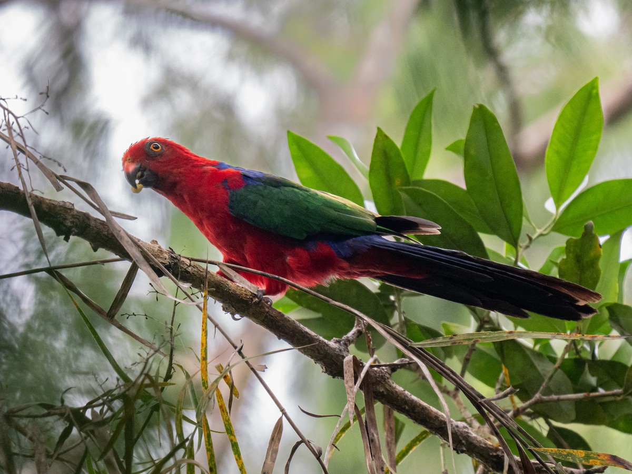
**Question:** For a 3 inches opening, is the green leaf located at x=492, y=176 narrow enough? Format: JSON
**Answer:** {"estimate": true}

**Question:** What is the real-world size of the green leaf located at x=492, y=176 at its longest (inches)? Round it. Format: JSON
**Answer:** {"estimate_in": 4}

**Question:** In this picture, how far from the camera is the green leaf located at x=492, y=176 (inches)? Round it. Format: JSON
**Answer:** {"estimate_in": 22}

